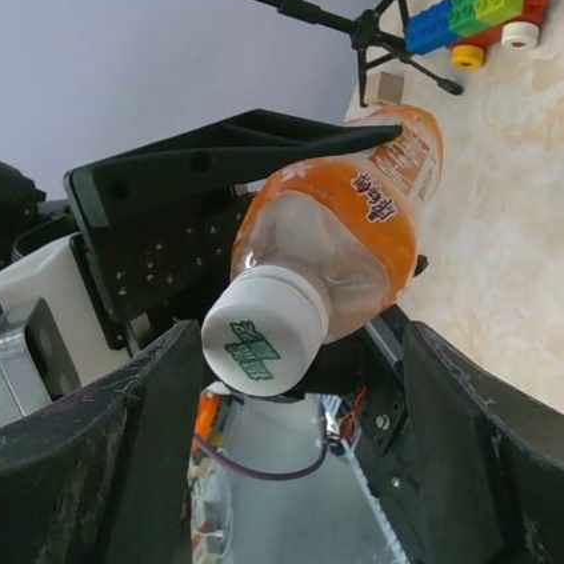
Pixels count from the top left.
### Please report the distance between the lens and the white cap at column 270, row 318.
14.1 centimetres

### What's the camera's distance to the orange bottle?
17.3 centimetres

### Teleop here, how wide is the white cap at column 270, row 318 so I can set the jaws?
2.8 centimetres

